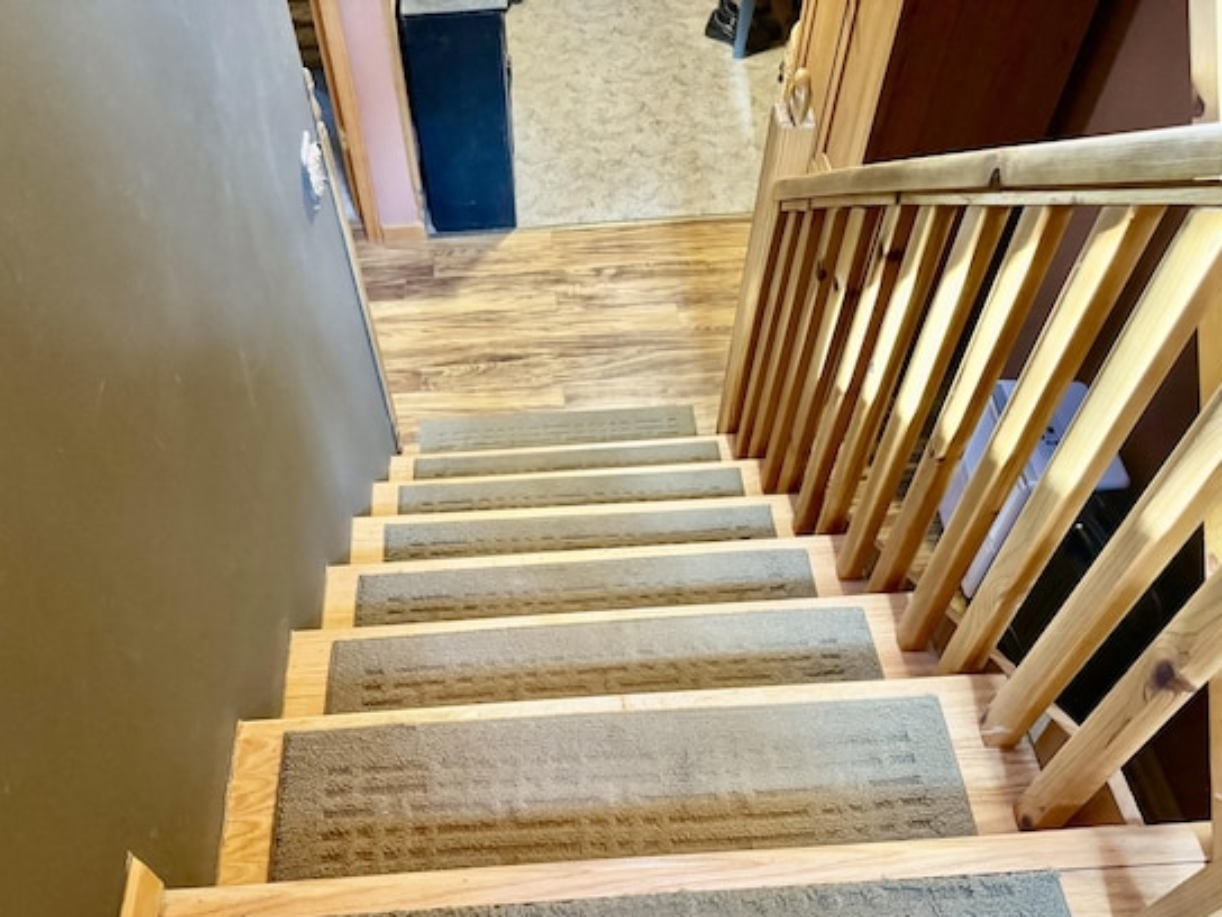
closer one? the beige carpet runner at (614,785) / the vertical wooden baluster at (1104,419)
The closer one is the vertical wooden baluster.
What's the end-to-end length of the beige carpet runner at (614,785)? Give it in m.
It's about 0.798 meters long.
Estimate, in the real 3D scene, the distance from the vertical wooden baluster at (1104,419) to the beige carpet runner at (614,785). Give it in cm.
It's about 66.0 centimeters.
